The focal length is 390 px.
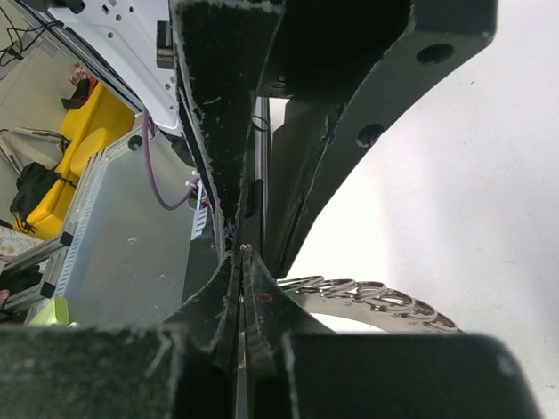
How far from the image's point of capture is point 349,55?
0.11m

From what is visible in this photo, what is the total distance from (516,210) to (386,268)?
0.406 feet

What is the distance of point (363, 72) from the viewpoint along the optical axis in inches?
3.94

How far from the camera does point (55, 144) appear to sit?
2509 mm

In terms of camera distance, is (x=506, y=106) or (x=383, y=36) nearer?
(x=383, y=36)

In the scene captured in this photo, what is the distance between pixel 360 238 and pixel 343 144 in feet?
1.05

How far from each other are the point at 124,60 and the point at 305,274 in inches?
12.61

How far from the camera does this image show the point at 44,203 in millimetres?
2182

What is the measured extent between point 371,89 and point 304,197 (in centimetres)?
4.5

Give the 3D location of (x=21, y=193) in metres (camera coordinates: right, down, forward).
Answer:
(-1.627, -0.102, 2.278)

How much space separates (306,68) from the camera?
0.427 ft

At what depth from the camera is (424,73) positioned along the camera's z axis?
98 mm

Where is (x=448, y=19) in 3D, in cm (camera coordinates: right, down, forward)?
(3.5, -4.0, 8.3)

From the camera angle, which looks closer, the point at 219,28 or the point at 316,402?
the point at 316,402

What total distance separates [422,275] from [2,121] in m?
2.99

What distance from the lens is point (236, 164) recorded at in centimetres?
11.8

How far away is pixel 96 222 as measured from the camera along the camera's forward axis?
79.6 centimetres

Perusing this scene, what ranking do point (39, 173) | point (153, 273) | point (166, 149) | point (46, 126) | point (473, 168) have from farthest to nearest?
point (46, 126)
point (39, 173)
point (166, 149)
point (153, 273)
point (473, 168)

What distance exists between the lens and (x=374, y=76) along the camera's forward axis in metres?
0.10

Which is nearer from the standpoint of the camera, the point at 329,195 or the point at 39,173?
the point at 329,195

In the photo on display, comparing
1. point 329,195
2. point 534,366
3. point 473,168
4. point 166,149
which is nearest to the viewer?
point 329,195

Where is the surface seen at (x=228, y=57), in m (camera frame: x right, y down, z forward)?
(-0.012, -0.034, 0.086)
